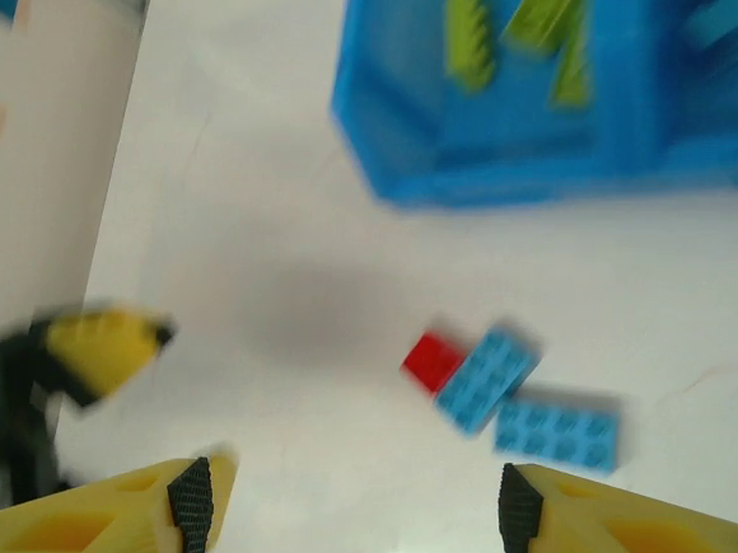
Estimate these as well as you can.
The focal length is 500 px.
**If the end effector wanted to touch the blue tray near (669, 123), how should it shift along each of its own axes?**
right: 0.158 m / up: 0.042 m / forward: 0.195 m

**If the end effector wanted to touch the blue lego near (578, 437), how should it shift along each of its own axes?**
right: 0.122 m / down: 0.114 m / forward: 0.141 m

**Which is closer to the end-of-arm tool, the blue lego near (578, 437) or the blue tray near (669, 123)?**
the blue lego

